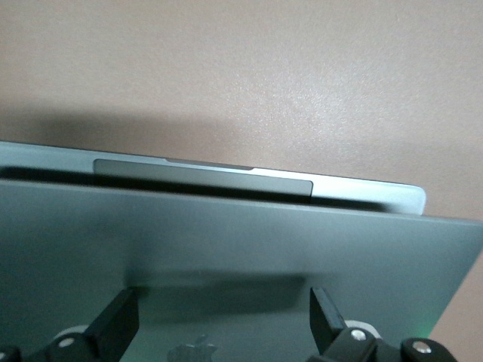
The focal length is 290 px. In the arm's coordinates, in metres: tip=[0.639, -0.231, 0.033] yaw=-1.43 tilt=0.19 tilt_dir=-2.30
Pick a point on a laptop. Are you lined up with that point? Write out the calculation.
Laptop: pixel (225, 267)
Going straight down, the gripper lands at: (225, 294)
Gap right in the picture ≈ 0.000 m
Gap up in the picture ≈ 0.021 m
Picture right, in the arm's axes = (cos(yaw), sin(yaw)) = (cos(-1.43), sin(-1.43)) = (0.140, -0.990)
Picture up, in the arm's axes = (-sin(yaw), cos(yaw)) = (0.990, 0.140)
Move = gap right × picture right + gap up × picture up = 0.000 × (0.140, -0.990) + 0.021 × (0.990, 0.140) = (0.021, 0.003) m
New position = tip + move = (0.639, -0.231) + (0.021, 0.003) = (0.660, -0.228) m
Distance to move = √(0.021² + 0.003²) = 0.021 m
Lined up (within 0.02 m)? 0.021 ≥ 0.02, so no
